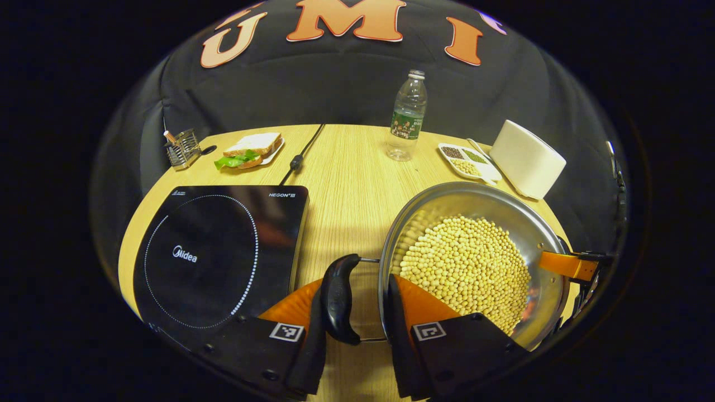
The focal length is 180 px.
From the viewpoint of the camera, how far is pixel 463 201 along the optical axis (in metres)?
0.213

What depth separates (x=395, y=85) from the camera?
396 mm

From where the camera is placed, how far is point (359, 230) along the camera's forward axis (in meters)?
0.233

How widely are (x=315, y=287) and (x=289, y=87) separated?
56.3 centimetres

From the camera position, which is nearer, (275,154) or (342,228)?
(342,228)

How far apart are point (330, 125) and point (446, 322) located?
56.6 centimetres

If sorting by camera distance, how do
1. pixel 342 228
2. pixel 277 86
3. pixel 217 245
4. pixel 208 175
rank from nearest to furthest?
pixel 217 245
pixel 342 228
pixel 208 175
pixel 277 86

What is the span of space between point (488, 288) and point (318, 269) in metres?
0.213

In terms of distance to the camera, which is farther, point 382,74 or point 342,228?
point 382,74

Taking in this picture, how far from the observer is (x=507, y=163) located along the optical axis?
350mm

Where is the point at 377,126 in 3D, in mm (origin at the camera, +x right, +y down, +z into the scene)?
(69, -280, 527)

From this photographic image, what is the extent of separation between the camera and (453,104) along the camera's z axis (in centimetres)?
43.7

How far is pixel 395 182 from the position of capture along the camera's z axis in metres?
0.311

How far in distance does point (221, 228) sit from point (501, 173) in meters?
0.626

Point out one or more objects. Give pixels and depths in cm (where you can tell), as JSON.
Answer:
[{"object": "steel pot", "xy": [441, 204], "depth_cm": 20.4}, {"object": "black induction cooktop", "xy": [212, 251], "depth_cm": 13.7}, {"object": "wire holder", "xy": [181, 148]}, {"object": "sandwich", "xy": [248, 150], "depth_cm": 30.0}, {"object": "cable", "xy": [299, 162]}, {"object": "water bottle", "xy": [406, 120]}]

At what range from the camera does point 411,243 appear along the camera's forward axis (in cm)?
19.7

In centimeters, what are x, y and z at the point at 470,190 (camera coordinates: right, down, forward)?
(15.2, -1.9, 20.3)

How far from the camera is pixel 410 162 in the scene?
1.196 feet
